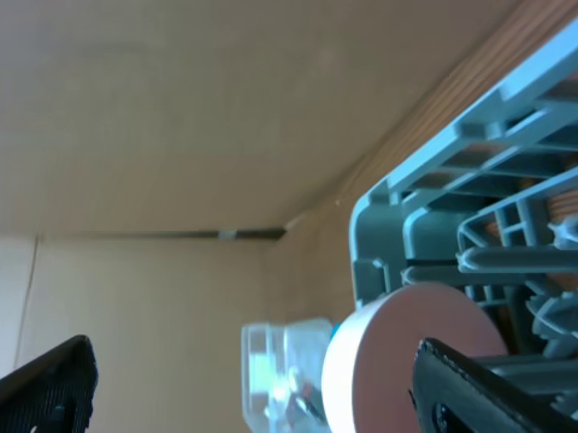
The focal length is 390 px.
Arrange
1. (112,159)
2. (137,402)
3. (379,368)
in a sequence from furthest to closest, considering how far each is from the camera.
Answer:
(137,402) → (112,159) → (379,368)

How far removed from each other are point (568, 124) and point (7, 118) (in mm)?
433

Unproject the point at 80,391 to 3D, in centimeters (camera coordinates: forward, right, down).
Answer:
(8.3, -4.7, 3.9)

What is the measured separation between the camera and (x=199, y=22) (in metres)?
0.26

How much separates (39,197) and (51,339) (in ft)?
2.23

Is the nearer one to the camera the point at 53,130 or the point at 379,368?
the point at 379,368

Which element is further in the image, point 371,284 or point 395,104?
point 395,104

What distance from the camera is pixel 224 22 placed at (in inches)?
10.32

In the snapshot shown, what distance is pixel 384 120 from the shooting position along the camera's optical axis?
0.41m

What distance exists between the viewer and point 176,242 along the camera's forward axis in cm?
125.1

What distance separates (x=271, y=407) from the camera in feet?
2.45

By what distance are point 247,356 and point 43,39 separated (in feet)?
2.43

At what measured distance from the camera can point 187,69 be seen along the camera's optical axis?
1.006 feet

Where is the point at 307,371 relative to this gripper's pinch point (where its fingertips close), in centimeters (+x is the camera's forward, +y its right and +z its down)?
(58.7, 4.0, 23.3)

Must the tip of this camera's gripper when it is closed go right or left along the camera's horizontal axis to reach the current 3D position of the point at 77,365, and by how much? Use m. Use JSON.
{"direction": "left", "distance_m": 0.038}

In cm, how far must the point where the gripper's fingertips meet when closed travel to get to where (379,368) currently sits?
13.4

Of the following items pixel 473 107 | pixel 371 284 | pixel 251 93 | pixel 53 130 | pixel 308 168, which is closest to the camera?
pixel 473 107

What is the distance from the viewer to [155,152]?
1.476 feet

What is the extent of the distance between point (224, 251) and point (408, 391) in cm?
110.1

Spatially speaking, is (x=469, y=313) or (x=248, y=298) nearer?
(x=469, y=313)

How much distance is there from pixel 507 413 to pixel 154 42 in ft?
0.96

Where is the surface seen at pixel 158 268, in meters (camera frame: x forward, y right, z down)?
(1.208, -0.415, 0.166)

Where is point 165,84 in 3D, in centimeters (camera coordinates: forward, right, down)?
(32.3, -10.5, -11.2)

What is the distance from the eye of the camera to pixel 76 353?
0.268ft

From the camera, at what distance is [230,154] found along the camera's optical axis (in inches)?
18.40

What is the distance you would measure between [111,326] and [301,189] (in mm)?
831

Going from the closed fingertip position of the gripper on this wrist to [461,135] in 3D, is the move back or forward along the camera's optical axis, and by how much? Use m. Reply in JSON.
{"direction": "forward", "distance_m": 0.087}
